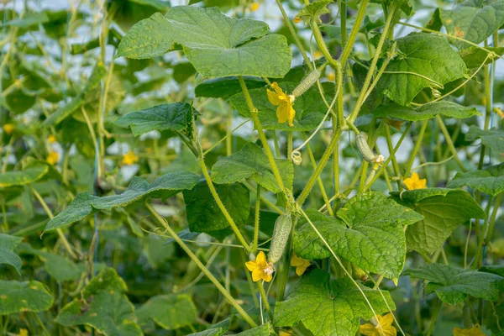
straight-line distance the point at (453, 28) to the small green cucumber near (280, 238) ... 37.1 cm
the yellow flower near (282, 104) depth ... 97.4 cm
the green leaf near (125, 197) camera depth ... 102.2 cm
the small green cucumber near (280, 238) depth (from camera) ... 96.3 cm
